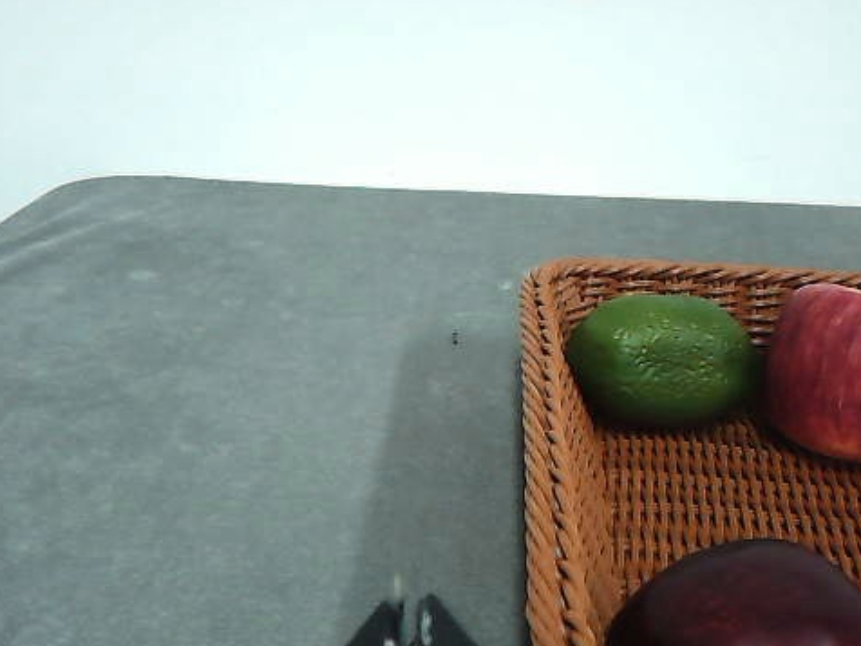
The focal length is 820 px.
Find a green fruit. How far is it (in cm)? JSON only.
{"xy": [657, 359], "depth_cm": 34.1}
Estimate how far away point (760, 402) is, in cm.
36.0
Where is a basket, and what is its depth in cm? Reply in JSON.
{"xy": [621, 500], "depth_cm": 32.6}
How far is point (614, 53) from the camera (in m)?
0.654
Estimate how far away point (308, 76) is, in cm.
68.2
